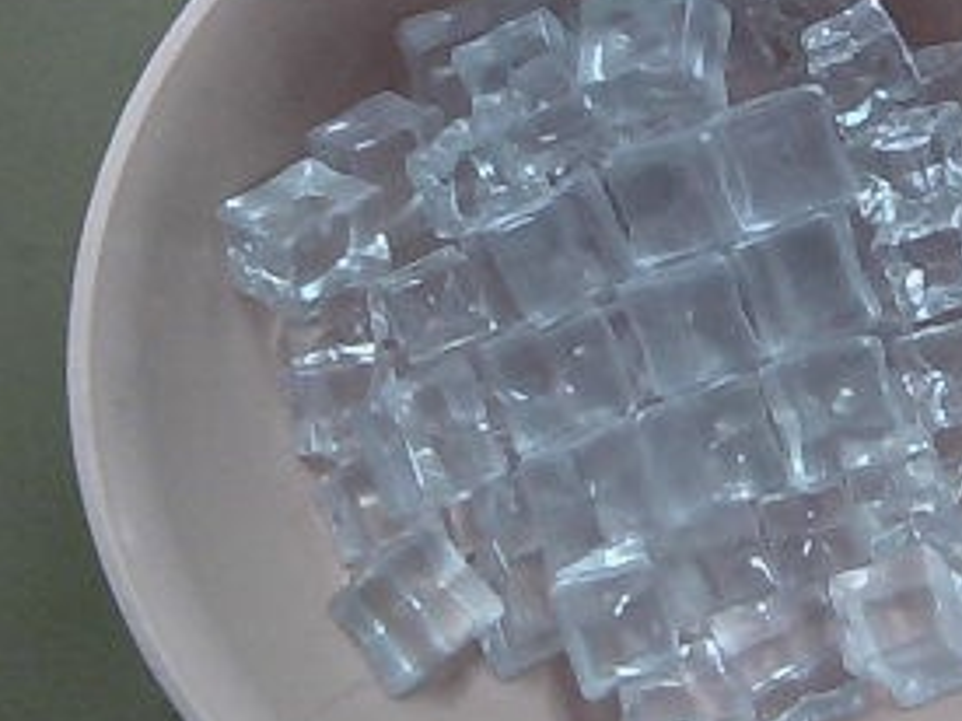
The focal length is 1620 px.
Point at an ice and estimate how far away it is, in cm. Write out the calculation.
Position in the image: (414, 607)
Edges: (360, 653), (464, 560)
Size in the image = √((464 − 360)² + (653 − 560)²) = 140 px
Physical size ≈ 2.7 cm
Depth = focal length × physical size ÷ size in the image = 1620 × 2.7 ÷ 140 = 31.2 cm
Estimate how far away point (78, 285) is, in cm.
27.4
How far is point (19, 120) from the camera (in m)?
0.37
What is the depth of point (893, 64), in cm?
31.3
